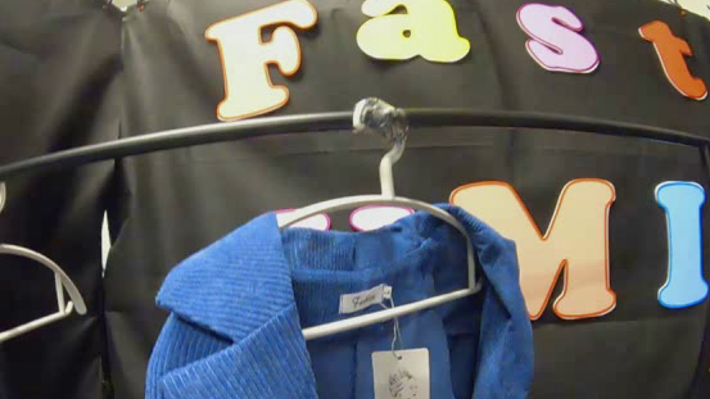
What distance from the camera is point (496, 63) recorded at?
0.81 m

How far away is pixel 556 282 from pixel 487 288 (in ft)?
1.41

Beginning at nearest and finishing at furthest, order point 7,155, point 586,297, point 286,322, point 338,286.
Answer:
point 286,322 < point 338,286 < point 7,155 < point 586,297

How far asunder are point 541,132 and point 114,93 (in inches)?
38.34

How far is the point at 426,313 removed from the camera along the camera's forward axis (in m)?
0.34

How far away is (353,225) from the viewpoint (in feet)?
2.69

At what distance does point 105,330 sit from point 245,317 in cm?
79.6

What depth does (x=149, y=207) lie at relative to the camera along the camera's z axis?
82.6 centimetres

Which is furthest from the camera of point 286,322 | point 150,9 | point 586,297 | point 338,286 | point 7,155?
point 150,9

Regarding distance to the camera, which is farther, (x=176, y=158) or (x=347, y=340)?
(x=176, y=158)

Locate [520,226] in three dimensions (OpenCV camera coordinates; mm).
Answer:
(317, 44, 738)

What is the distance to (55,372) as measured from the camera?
1.910 feet

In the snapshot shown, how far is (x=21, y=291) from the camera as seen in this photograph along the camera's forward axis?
535mm

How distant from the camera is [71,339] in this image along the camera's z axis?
2.110 feet

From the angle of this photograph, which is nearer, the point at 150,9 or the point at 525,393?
the point at 525,393

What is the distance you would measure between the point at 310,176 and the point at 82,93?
0.56 metres

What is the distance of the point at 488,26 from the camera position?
83.0 centimetres

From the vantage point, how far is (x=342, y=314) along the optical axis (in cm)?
27.6

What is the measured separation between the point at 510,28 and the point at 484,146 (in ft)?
1.16

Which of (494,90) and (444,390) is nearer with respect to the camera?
(444,390)

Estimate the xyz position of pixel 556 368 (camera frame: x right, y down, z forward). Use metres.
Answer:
(0.422, 0.345, 0.684)

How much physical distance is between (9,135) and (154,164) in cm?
36.1

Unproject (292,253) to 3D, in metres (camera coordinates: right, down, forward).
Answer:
(-0.041, 0.040, 0.265)
